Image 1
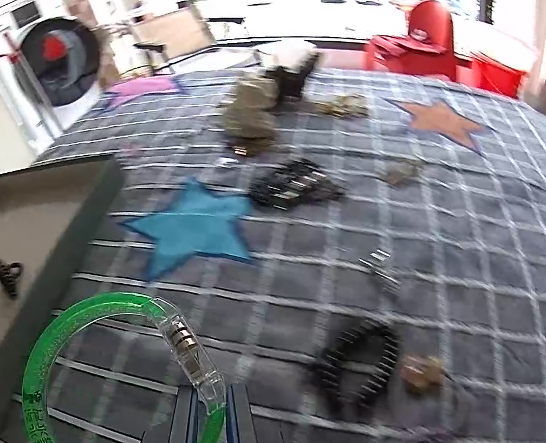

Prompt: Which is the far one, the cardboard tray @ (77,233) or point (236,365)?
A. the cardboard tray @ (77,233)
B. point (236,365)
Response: A.

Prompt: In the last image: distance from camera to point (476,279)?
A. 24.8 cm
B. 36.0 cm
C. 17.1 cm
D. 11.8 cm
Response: A.

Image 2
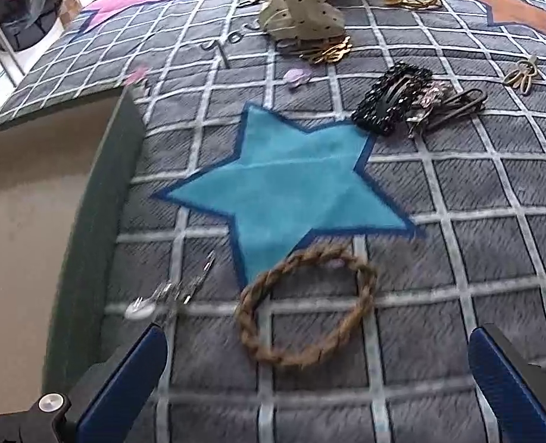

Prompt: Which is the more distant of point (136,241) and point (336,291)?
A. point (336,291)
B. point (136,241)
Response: B.

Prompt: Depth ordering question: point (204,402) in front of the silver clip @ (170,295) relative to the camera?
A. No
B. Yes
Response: B.

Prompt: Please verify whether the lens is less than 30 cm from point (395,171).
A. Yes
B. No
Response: A.

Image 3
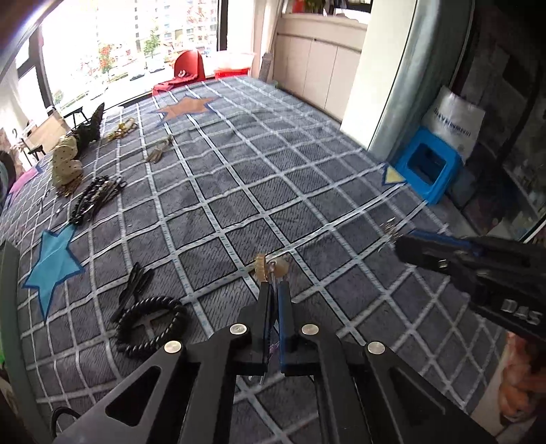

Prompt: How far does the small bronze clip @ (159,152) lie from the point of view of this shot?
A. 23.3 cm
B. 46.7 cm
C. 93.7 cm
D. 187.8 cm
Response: A.

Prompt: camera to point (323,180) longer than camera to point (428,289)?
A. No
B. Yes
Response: B.

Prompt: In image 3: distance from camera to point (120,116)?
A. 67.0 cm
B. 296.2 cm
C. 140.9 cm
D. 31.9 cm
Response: D.

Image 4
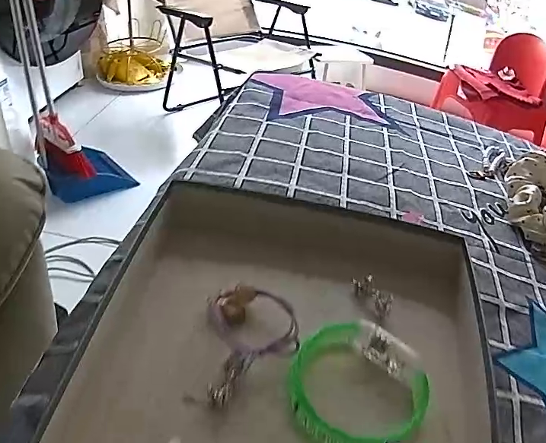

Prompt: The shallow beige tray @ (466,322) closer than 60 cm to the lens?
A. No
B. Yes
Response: B.

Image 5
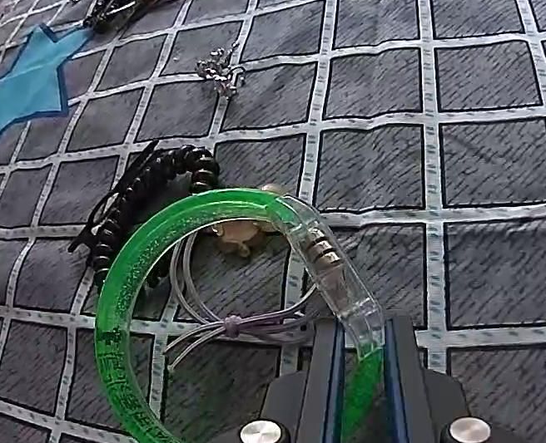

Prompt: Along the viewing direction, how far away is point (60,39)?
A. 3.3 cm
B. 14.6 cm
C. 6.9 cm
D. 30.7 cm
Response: D.

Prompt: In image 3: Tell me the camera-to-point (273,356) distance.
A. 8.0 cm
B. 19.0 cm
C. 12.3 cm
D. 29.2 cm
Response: C.

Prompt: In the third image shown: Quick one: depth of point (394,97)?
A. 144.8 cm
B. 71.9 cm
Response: B.

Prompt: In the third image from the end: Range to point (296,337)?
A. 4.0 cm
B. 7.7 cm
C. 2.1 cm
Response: B.

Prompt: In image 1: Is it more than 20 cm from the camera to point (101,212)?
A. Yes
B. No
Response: A.

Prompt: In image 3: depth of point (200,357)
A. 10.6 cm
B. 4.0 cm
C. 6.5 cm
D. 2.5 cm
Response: C.

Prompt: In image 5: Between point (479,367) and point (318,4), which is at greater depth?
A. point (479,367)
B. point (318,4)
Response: B.

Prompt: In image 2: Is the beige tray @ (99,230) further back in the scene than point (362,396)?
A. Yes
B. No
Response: A.

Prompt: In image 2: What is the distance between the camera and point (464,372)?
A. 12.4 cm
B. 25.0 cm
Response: A.

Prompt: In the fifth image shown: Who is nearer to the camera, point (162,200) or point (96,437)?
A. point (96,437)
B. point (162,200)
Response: A.

